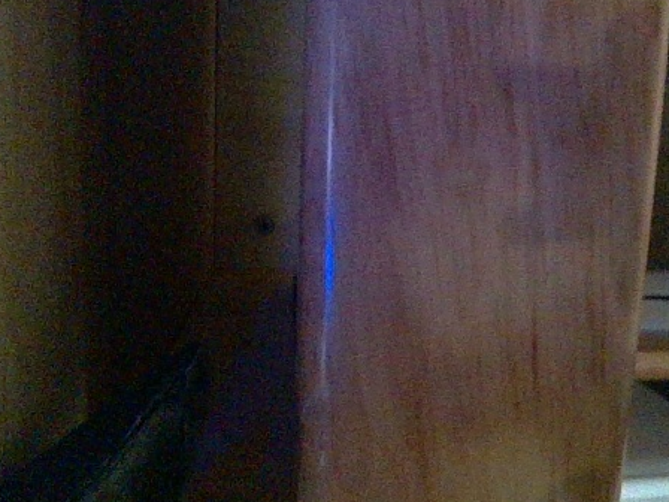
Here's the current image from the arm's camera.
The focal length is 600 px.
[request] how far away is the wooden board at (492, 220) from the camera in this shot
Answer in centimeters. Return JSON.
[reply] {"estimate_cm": 7.9}
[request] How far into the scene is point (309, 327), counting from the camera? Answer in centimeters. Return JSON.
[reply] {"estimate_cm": 8.1}
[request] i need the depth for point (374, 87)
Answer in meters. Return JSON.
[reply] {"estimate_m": 0.076}
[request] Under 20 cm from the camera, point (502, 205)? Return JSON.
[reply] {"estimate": true}
